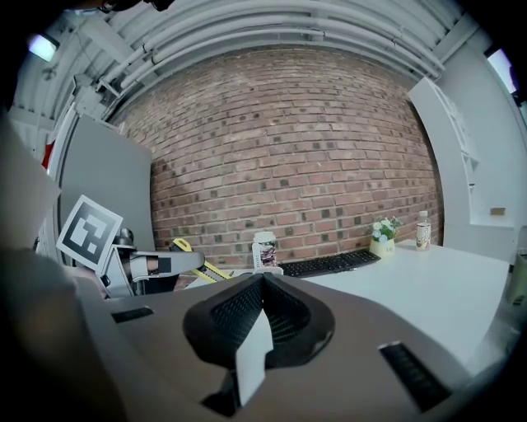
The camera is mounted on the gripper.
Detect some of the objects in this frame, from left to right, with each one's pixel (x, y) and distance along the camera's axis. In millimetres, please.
1. yellow utility knife: [208, 272], 186 mm
2. white bottle: [263, 246], 447 mm
3. black keyboard: [346, 261], 444 mm

